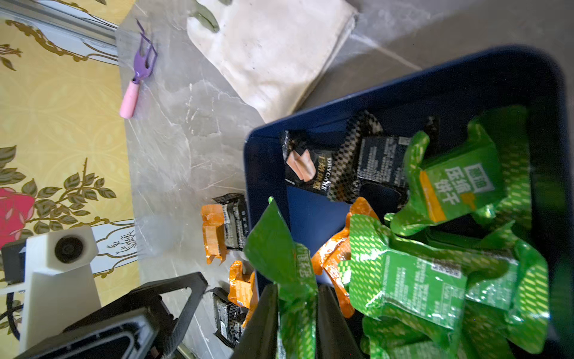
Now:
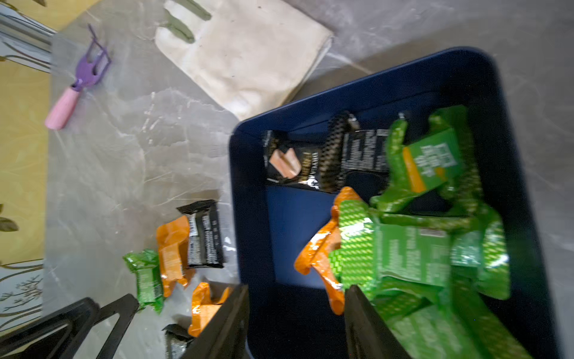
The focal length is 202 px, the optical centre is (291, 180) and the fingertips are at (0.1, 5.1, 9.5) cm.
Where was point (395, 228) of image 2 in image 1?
[404, 256]
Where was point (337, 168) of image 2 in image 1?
[353, 176]
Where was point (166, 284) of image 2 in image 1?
[208, 254]
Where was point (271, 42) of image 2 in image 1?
[289, 26]
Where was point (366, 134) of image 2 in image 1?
[386, 141]
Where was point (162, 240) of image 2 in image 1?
[205, 217]
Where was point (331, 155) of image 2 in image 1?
[343, 165]
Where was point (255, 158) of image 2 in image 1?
[273, 159]
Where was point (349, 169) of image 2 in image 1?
[364, 179]
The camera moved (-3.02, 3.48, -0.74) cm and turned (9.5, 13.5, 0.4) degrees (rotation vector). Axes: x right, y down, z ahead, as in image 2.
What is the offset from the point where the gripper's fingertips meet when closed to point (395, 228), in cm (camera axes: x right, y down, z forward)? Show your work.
In image 1: (404, 256)
Lens distortion: small
Corrected for the turn = (404, 256) rotated by (-9.5, -13.5, -0.4) degrees = (354, 287)
Disparity in y = 287 - 228 = 59 px
Pixels from centre = 287 - 180 = 107 px
Depth = (focal length * move down - pixels from centre * move ahead) / disparity = (202 * 3.48 - 107 * (-0.74)) / 59 = (702.96 - (-79.18)) / 59 = 782.14 / 59 = 13.3 cm
Right of the camera: about 6.8 cm
Down from the camera: about 3.0 cm
From the fingertips = (right, down, depth) - fingertips = (6.8, 3.0, 13.3) - (0.1, 5.1, 9.5) = (6.7, -2.1, 3.8) cm
If I closed now, would that point be between the fingertips? no
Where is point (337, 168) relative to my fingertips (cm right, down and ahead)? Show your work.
In image 1: (353, 176)
Lens distortion: small
Corrected for the turn = (353, 176) rotated by (-9.5, -13.5, -0.4) degrees = (304, 209)
Disparity in y = 209 - 168 = 41 px
Pixels from centre = 209 - 180 = 29 px
Depth = (focal length * move down - pixels from centre * move ahead) / disparity = (202 * 3.48 - 29 * (-0.74)) / 41 = (702.96 - (-21.46)) / 41 = 724.42 / 41 = 17.7 cm
Right of the camera = (x - centre x) * depth / focal length = (337 - 291) * 17.7 / 202 = 4.0 cm
Down from the camera = (y - centre y) * depth / focal length = (168 - 180) * 17.7 / 202 = -1.1 cm
From the fingertips = (right, down, depth) - fingertips = (4.0, -1.1, 17.7) - (0.1, 5.1, 9.5) = (3.9, -6.2, 8.2) cm
If I closed now, would that point be between the fingertips? no
